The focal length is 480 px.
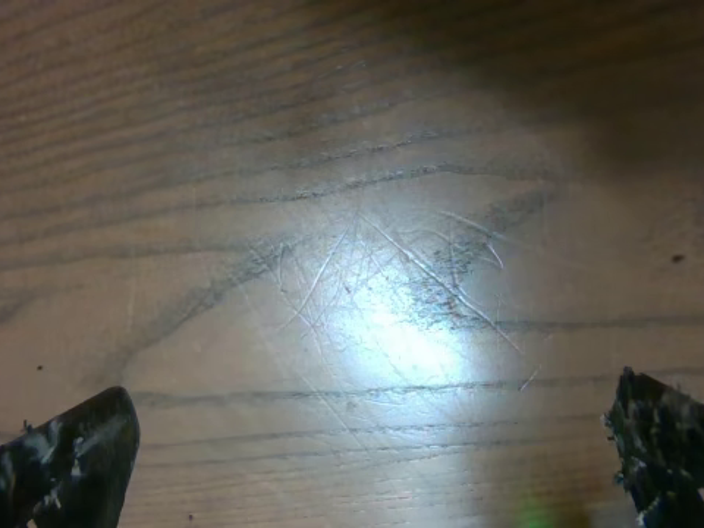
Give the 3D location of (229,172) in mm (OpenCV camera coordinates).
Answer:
(-38, -29, 150)

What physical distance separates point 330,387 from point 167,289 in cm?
6.9

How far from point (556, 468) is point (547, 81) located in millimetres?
140

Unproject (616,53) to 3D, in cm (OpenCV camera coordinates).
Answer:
(6.8, -5.4, 12.0)

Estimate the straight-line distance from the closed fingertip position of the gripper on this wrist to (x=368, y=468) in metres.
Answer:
0.109

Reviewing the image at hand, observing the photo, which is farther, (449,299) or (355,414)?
(355,414)

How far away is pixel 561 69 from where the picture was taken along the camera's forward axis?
0.406 ft

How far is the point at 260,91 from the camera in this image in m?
0.138

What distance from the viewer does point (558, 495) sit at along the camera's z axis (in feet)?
0.603

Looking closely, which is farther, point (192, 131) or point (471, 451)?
point (471, 451)

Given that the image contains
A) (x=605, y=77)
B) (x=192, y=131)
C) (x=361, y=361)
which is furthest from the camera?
(x=361, y=361)

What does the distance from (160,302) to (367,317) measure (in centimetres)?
7.6

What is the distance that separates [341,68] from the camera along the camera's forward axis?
0.132 m

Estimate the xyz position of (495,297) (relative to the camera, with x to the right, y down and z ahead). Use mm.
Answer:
(46, 11, 153)

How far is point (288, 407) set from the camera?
0.185 meters

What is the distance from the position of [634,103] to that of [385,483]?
162 millimetres

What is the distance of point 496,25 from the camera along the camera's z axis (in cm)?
12.2

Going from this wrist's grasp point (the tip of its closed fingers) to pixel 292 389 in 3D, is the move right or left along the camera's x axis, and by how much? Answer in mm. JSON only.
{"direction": "left", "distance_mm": 24}

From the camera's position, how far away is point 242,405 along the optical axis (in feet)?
0.619

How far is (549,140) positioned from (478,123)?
0.020m

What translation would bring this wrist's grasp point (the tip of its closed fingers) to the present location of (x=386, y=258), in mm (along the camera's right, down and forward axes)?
(10, -36, 59)

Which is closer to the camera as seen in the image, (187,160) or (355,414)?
(187,160)

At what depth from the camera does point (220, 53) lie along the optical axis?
135 millimetres

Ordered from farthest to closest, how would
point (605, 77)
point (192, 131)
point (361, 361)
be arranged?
point (361, 361), point (192, 131), point (605, 77)

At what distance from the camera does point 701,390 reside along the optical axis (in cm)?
15.6

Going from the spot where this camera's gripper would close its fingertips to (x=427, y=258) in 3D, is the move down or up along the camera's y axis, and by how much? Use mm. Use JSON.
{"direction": "up", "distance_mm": 36}

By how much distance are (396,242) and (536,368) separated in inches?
2.60
